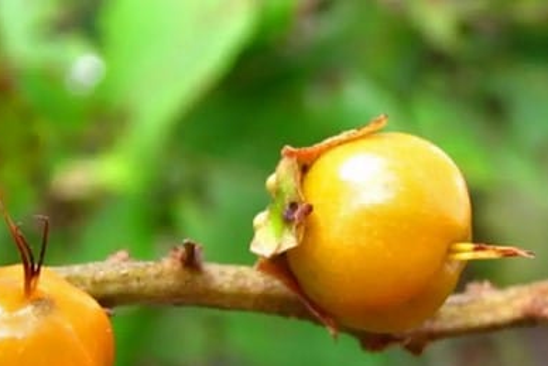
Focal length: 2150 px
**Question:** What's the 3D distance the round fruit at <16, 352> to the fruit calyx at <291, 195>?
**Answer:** 1.7 centimeters

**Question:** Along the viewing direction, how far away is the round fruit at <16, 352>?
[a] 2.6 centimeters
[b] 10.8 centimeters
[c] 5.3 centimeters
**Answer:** b

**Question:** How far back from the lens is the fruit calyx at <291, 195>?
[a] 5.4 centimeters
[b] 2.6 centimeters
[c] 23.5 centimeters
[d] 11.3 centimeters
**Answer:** d

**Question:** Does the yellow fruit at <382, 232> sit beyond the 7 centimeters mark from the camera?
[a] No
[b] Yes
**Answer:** b

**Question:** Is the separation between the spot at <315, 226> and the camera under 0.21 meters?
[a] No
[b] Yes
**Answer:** b

